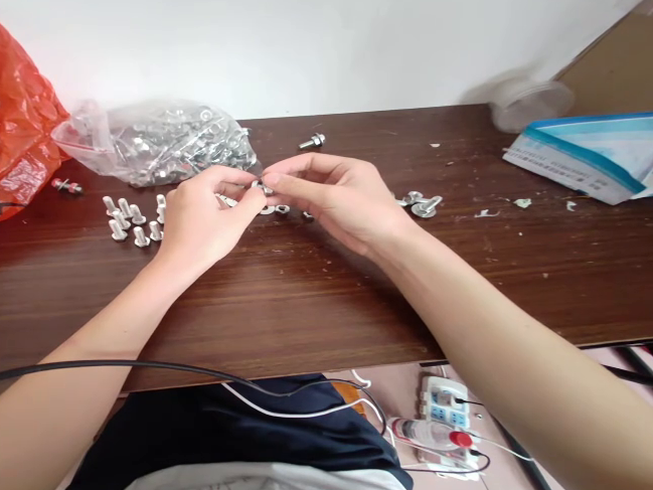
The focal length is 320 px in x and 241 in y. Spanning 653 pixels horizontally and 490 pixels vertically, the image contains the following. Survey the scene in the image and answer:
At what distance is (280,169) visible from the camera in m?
0.267

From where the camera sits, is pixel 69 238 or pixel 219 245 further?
pixel 69 238

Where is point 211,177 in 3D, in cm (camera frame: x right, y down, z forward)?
(-8.0, -6.6, 22.6)

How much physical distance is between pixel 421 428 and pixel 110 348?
843mm

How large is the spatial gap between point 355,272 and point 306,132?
0.257 m

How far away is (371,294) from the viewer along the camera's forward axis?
0.958 ft

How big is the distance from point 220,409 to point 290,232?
256 mm

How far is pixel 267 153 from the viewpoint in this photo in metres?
0.380

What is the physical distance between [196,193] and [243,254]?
93mm

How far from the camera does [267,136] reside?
0.407 metres

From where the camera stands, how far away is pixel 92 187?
0.290 meters

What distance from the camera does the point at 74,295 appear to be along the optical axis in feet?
0.678

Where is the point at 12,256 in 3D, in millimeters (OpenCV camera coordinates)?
(-262, 11, 207)

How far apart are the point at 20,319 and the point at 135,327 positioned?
0.387 ft

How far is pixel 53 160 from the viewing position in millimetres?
242

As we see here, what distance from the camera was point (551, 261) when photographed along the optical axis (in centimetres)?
37.6

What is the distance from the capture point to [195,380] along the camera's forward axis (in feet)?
0.660

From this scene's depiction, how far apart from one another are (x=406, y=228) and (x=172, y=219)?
6.12 inches

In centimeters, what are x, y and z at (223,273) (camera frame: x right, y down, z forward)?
(-8.3, 3.1, 26.1)
